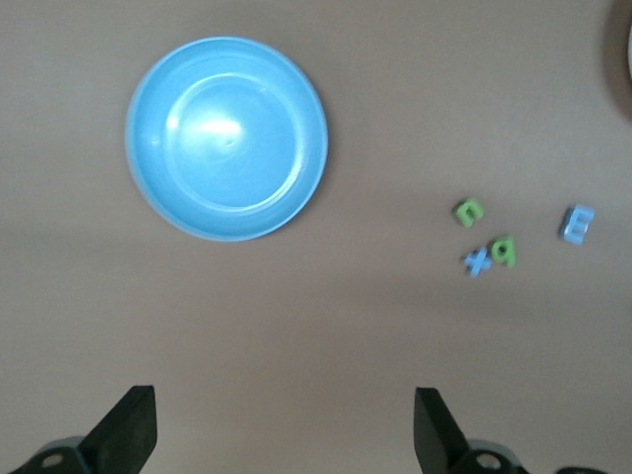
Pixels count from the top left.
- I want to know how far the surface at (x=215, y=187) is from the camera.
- 0.465 meters
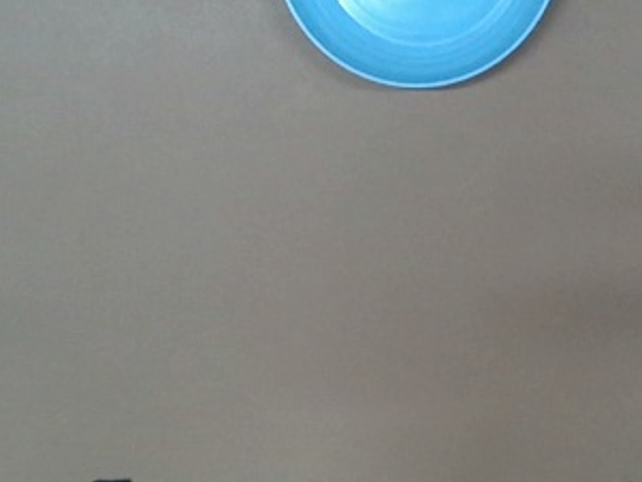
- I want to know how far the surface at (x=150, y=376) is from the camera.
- 0.678 meters
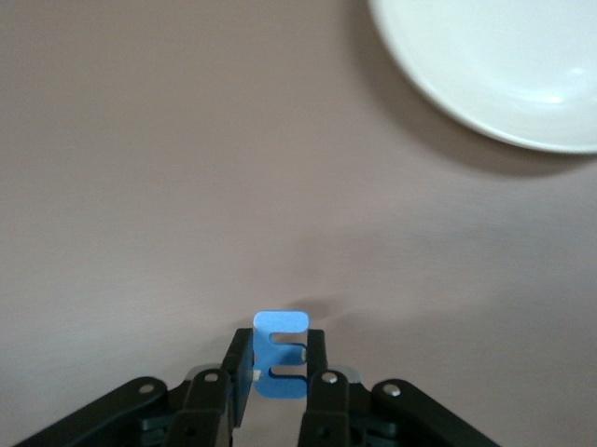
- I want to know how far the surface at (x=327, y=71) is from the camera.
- 0.211 meters
